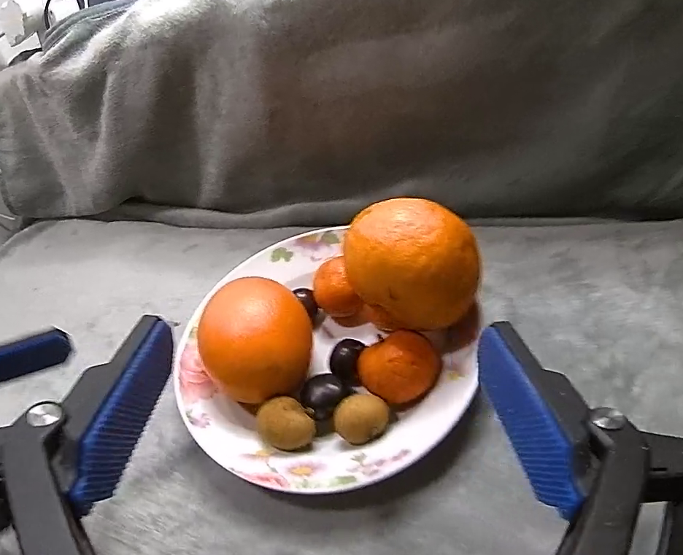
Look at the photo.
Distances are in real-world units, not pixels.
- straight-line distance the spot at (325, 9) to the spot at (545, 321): 23.2 centimetres
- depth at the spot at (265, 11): 24.4 centimetres
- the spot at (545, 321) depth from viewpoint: 25.0 centimetres
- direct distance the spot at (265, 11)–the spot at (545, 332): 26.2 centimetres
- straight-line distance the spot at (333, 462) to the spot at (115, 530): 14.1 centimetres
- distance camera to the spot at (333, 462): 20.8 centimetres
